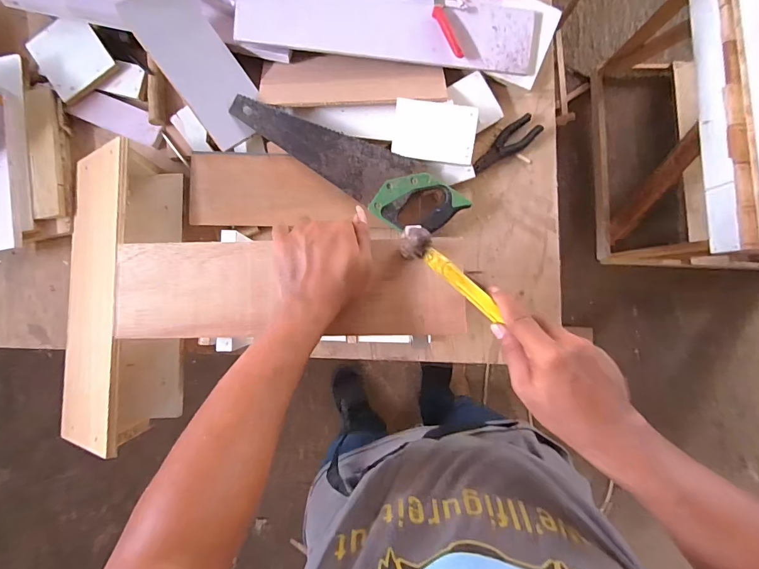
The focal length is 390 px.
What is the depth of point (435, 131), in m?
0.683
